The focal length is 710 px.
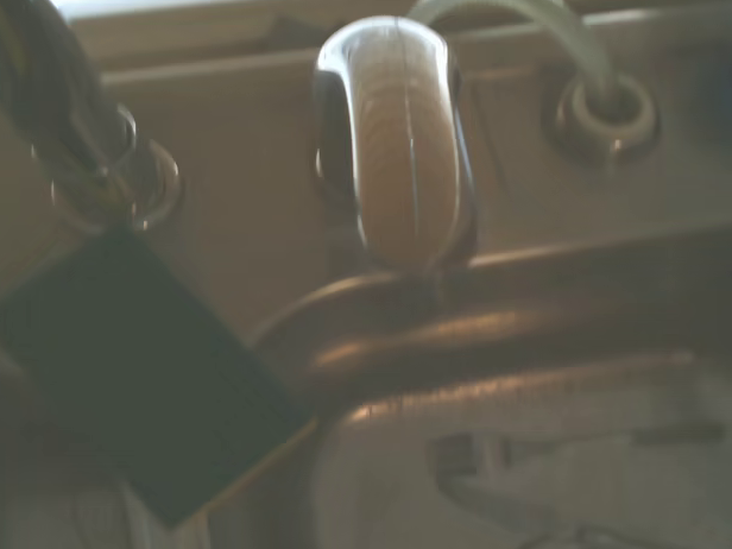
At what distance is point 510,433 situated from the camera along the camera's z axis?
1.518 ft

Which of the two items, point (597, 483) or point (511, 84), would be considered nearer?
point (511, 84)

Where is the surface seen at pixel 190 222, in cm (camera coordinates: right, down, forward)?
(-7.1, -2.1, 29.0)

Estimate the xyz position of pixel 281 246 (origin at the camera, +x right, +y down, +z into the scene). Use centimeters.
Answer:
(-3.5, -1.1, 29.2)

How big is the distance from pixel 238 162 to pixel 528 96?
0.13 metres

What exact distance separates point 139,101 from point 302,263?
0.10m

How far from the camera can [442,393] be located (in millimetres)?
464

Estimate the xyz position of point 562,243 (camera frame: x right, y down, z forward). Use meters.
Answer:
(0.084, -0.013, 0.303)

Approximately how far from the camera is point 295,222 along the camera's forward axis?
0.29 metres

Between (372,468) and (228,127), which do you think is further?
(372,468)

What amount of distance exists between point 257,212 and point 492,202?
99 mm

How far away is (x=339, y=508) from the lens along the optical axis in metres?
0.45

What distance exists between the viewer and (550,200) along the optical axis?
0.999ft

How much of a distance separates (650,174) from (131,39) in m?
0.31

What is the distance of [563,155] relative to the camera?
30.9 cm

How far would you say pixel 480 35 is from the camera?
1.052ft

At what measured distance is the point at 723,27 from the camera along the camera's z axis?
0.33 m

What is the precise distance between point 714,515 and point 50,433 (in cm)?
42.1

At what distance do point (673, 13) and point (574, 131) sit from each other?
0.08 meters

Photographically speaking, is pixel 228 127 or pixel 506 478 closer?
pixel 228 127

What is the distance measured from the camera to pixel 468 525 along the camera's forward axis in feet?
1.47
